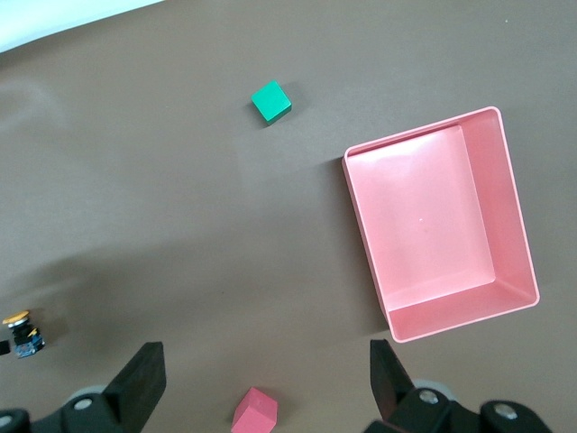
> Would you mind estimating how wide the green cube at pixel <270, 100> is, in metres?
0.052 metres.
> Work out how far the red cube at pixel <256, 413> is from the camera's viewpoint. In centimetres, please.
61.7 centimetres.
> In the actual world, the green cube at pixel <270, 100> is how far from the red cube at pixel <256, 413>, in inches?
21.4 inches.
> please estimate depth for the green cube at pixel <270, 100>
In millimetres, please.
567 millimetres.
